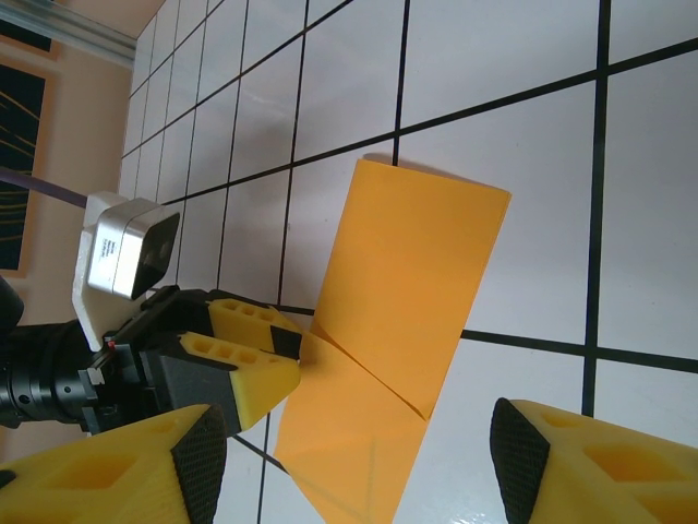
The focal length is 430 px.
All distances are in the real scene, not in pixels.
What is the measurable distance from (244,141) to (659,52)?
0.295 meters

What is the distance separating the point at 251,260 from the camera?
1.093ft

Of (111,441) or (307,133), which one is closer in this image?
(111,441)

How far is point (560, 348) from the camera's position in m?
0.156

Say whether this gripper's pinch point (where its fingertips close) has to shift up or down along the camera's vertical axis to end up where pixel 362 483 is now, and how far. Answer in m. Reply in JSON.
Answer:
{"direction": "down", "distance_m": 0.077}

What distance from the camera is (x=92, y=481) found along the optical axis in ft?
0.231

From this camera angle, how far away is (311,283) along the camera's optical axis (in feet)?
0.892

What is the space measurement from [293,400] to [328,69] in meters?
0.215

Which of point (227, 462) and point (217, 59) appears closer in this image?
point (227, 462)

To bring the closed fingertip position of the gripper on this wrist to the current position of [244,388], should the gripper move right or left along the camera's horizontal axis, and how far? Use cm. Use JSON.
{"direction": "left", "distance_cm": 5.2}

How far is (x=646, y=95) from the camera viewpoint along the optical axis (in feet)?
0.470

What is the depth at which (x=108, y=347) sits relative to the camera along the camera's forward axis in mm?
218

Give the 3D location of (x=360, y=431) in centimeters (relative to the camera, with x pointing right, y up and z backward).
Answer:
(0.6, -8.7, -22.6)

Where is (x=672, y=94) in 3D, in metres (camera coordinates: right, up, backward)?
(0.105, 0.056, -0.138)

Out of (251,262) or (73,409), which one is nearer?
(73,409)

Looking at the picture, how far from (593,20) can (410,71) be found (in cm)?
9.0

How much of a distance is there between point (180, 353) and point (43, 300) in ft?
1.989

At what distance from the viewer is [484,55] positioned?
0.193 meters

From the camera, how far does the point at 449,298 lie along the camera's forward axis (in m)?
0.193

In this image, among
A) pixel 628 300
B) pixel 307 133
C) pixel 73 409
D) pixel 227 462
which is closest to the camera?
pixel 628 300

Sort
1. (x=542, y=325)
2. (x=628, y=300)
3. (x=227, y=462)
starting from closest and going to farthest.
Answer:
1. (x=628, y=300)
2. (x=542, y=325)
3. (x=227, y=462)

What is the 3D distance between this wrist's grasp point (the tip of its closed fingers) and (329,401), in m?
0.159

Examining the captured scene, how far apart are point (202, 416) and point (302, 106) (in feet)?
0.853

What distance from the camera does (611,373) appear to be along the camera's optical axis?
0.142 m

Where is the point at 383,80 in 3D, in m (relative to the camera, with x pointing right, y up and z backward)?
(0.020, 0.105, -0.242)

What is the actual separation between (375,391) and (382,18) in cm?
21.0

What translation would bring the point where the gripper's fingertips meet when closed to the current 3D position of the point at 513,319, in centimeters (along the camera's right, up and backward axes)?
(6.3, 1.4, -7.7)
